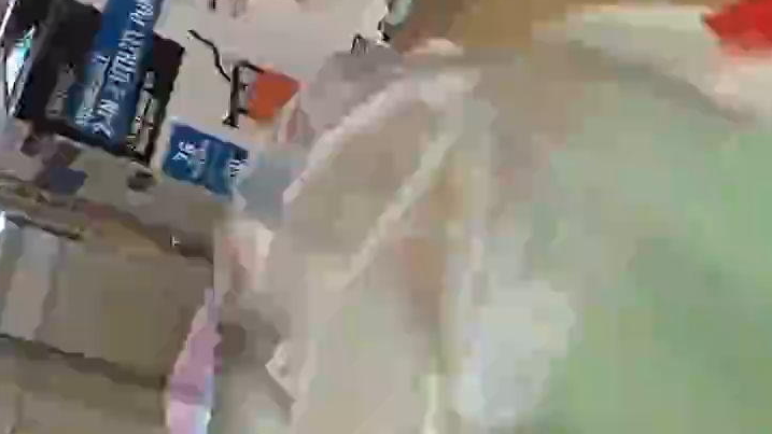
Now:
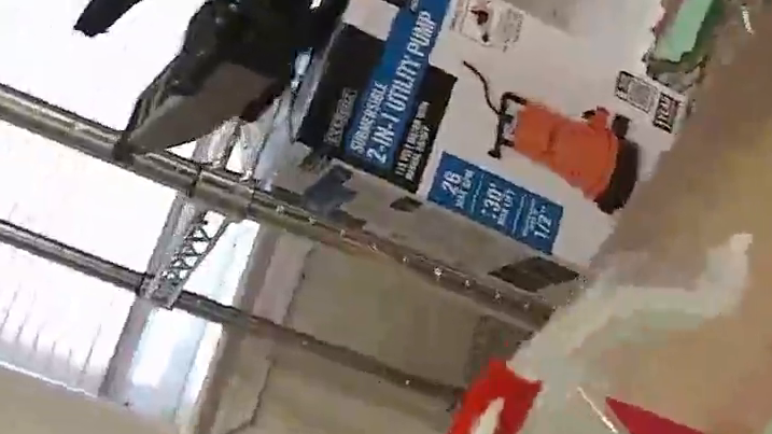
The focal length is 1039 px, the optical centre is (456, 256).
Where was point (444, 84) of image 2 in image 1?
[171, 54]
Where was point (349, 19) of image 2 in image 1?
out of view
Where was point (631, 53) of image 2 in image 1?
[366, 21]
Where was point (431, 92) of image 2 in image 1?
[157, 62]
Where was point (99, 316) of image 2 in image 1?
out of view
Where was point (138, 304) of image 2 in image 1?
out of view
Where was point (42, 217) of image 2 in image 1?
out of view
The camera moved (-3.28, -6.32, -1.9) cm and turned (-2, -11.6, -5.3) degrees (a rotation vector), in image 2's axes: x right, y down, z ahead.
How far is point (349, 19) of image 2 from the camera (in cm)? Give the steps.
Same point in image 1: out of view, so can't triangulate
Depth by eye ≈ 88.6 cm
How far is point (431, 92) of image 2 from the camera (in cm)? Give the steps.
Same point in image 1: (157, 62)
Lens distortion: small
With the camera's turn undone = (157, 62) rotated by (2, 11.6, 5.3) degrees = (393, 15)
Disparity in y = 15 - 92 = -77 px
Pixels from centre = 15 - 256 = -241 px
Depth = (focal length * move down - pixels from centre * move ahead) / disparity = (1039 * (-6.32) - (-241) * (-1.9)) / (-77) = (-6566.48 - 457.9) / (-77) = -7024.38 / (-77) = 91.2 cm
